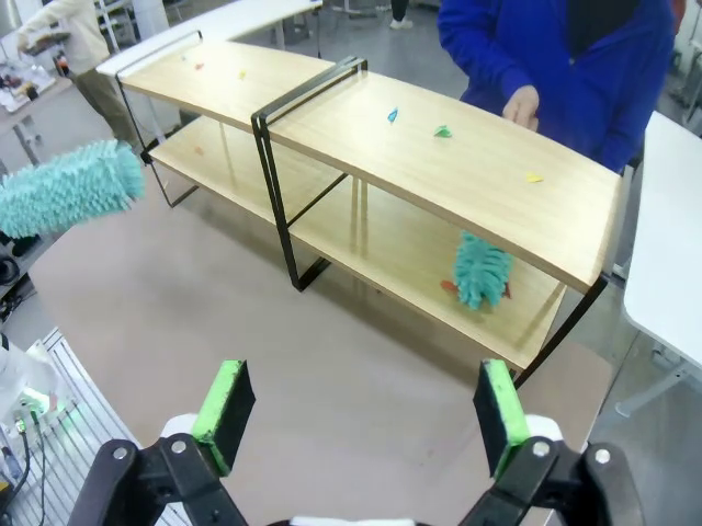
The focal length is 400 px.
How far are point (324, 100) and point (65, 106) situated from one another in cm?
373.1

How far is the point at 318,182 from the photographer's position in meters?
0.661

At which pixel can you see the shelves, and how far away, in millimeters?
(329, 122), 450 millimeters

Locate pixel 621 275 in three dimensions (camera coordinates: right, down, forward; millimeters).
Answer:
(1251, 22, 1538)

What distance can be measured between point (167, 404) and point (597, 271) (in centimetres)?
64.4

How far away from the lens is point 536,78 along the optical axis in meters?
0.603

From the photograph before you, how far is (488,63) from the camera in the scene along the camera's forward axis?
62.6cm

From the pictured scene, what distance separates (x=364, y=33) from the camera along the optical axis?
3414mm

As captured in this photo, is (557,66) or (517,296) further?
(557,66)

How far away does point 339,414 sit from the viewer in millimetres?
584

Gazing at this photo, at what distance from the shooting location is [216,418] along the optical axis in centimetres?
10.5

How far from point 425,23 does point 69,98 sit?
3.721m

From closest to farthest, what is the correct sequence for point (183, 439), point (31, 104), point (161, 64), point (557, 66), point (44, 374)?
point (183, 439) < point (557, 66) < point (161, 64) < point (44, 374) < point (31, 104)

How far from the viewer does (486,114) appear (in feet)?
1.534

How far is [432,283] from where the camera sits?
0.530 m

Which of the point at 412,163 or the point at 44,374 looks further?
the point at 44,374

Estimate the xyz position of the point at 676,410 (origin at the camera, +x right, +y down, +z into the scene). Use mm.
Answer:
(1324, 569, 1147)

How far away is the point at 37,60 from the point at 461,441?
3094 mm
